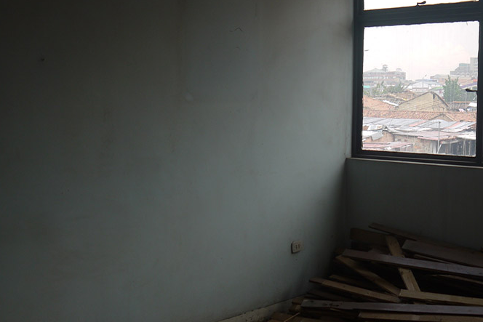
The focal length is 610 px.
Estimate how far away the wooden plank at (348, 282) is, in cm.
502.3
